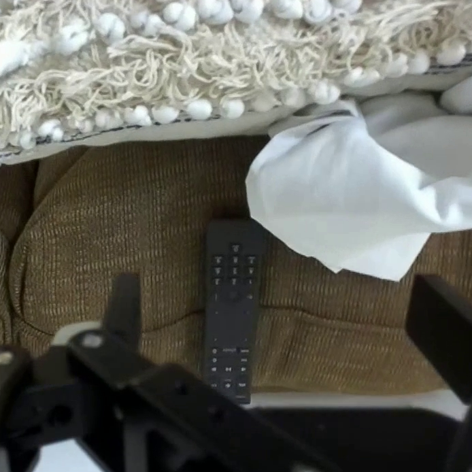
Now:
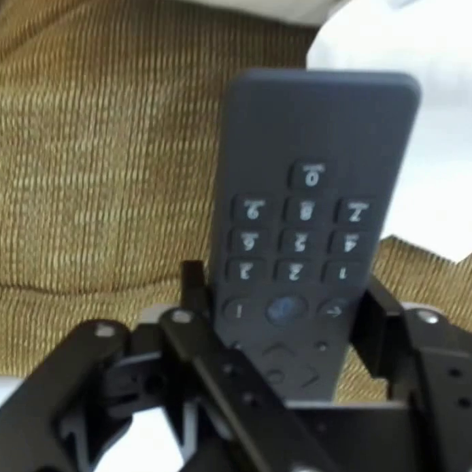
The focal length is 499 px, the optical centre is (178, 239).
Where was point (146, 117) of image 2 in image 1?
[158, 213]
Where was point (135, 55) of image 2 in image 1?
[144, 170]
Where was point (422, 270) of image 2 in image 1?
[374, 288]
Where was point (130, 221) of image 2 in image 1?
[158, 283]
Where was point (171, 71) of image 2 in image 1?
[170, 178]
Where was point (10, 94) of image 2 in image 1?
[65, 211]
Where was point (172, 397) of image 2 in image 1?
on the gripper
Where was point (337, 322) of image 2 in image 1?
moved
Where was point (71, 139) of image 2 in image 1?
[110, 236]
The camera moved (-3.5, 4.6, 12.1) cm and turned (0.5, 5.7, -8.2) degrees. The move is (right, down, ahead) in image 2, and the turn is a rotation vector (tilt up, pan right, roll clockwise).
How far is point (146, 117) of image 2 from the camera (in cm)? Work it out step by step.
In image 1: (158, 213)
Lens distortion: small
With the camera's turn undone = (158, 213) rotated by (-0.5, -5.7, 8.2) degrees = (112, 211)
Parallax in y = 211 - 117 = 94 px
Pixels from centre = 211 - 239 = -28 px
Depth = (focal length * move down - pixels from centre * move ahead) / parallax = (499 * 4.6 - (-28) * 12.1) / 94 = (2295.4 - (-338.8)) / 94 = 2634.2 / 94 = 28.0 cm
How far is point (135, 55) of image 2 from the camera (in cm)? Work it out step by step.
In image 1: (144, 170)
Lens distortion: small
With the camera's turn undone = (144, 170) rotated by (-0.5, -5.7, 8.2) degrees = (104, 166)
Parallax in y = 166 - 55 = 111 px
Pixels from centre = 166 - 239 = -73 px
Depth = (focal length * move down - pixels from centre * move ahead) / parallax = (499 * 4.6 - (-73) * 12.1) / 111 = (2295.4 - (-883.3)) / 111 = 3178.7 / 111 = 28.6 cm
